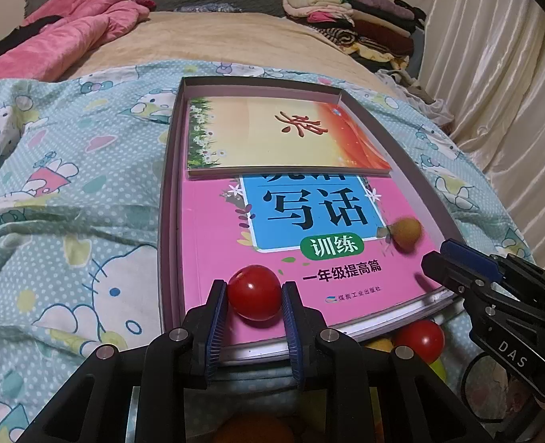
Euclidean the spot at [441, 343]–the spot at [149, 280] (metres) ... 0.17
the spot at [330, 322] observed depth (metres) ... 0.13
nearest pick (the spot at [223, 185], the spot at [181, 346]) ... spot at [181, 346]
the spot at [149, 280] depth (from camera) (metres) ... 0.13
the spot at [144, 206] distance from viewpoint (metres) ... 0.15
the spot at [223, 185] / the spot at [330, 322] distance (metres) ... 0.13
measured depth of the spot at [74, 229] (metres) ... 0.13
